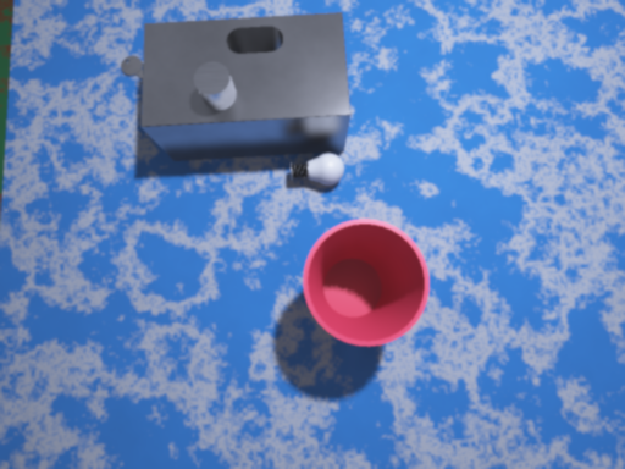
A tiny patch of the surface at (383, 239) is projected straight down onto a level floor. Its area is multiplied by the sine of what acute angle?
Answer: 8°.
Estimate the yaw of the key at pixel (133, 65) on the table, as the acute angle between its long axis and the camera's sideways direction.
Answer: 36°.
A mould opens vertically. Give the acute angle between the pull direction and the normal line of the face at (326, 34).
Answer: 0°.
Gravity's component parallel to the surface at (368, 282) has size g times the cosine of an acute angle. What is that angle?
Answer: 90°.
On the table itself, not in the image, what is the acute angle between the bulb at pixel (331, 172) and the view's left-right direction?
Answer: 4°.
